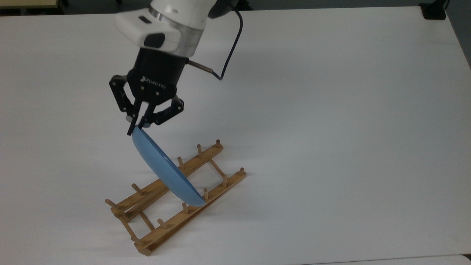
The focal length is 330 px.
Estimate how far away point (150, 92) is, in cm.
55.0
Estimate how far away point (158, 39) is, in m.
0.46
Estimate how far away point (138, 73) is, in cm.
53.5
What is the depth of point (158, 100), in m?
0.55
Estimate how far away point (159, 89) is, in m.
0.55
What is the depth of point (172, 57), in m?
0.51
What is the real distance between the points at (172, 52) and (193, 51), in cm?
3.4
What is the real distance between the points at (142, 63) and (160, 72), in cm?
3.0
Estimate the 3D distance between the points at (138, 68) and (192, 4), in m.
0.13
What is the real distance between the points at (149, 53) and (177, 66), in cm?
4.6
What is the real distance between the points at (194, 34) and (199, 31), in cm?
1.1
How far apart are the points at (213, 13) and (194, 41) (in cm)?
12.5
